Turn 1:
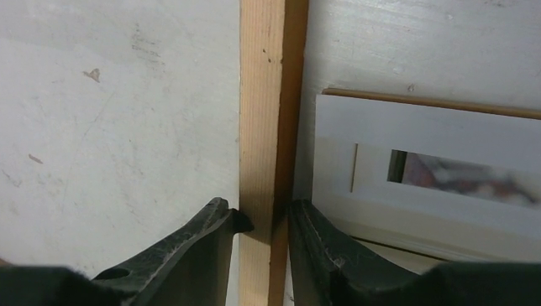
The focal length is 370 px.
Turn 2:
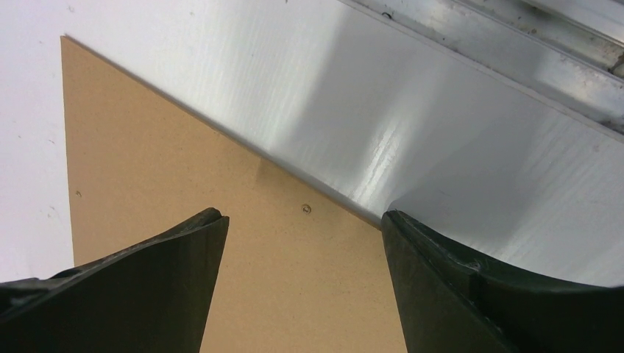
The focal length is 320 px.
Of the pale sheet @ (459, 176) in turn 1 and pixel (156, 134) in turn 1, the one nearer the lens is the pale sheet @ (459, 176) in turn 1.
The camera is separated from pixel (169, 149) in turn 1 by 6.8 inches.
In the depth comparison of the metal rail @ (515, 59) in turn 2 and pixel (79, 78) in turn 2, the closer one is the metal rail @ (515, 59) in turn 2.
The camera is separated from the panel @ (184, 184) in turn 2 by 8.0 inches.
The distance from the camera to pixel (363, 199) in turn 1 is 5.4 inches.
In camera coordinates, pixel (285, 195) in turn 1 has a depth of 5.7 inches.
